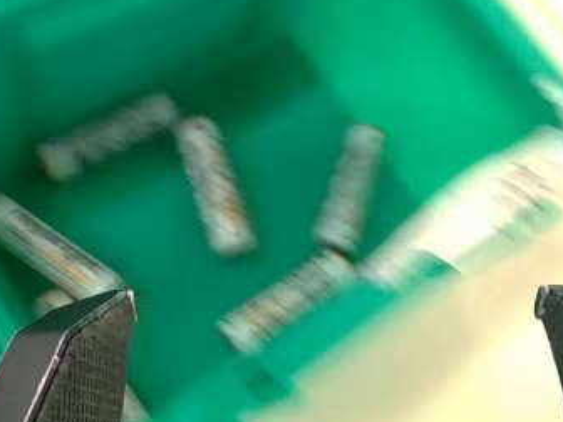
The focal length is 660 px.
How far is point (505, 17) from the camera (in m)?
0.190
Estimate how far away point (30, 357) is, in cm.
7.3
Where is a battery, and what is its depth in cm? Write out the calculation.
Position in the image: (222, 208)
Opposite edges: (195, 192), (235, 179)
Span in pixels = sqrt((235 - 195)^2 + (192 - 179)^2) = 42 px
Actual span ≈ 1.4 cm
Depth = focal length * actual span / span in pixels = 660 * 1.4 / 42 = 22.0 cm
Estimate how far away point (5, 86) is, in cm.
18.2
